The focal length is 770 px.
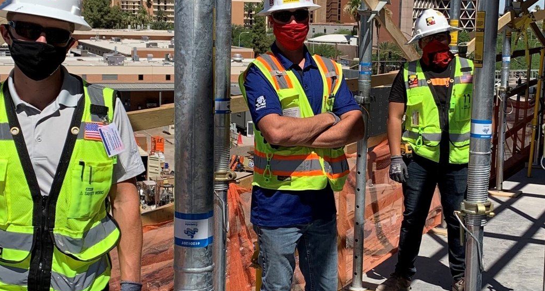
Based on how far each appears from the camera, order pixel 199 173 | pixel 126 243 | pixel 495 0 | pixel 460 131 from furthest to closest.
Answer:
pixel 460 131 → pixel 495 0 → pixel 126 243 → pixel 199 173

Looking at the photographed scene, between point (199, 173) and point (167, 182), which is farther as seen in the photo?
point (167, 182)

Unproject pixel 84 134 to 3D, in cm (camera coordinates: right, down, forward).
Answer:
(-67, -4, 277)

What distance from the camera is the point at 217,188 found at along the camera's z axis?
4.45 meters

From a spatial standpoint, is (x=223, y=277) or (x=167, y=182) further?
(x=167, y=182)

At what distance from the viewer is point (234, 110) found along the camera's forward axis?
5.16 metres

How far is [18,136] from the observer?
2.70 m

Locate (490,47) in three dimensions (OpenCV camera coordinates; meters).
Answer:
(1.07, -0.48, 3.80)

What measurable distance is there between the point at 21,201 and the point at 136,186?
52 centimetres

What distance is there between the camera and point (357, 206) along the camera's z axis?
5736mm

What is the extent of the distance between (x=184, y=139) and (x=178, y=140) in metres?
0.02

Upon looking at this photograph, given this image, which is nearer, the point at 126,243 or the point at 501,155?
the point at 126,243

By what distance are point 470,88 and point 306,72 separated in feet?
6.08

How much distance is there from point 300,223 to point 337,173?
340 mm

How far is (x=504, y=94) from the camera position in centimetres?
969

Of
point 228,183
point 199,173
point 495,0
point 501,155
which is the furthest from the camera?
point 501,155

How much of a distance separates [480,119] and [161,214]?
183cm

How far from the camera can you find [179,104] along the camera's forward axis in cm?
219

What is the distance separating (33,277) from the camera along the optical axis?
2.69 metres

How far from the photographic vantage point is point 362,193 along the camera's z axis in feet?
18.8

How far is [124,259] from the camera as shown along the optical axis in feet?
9.61

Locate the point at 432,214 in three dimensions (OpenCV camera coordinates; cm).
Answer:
(160, 69, 772)

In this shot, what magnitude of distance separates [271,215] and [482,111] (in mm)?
1173
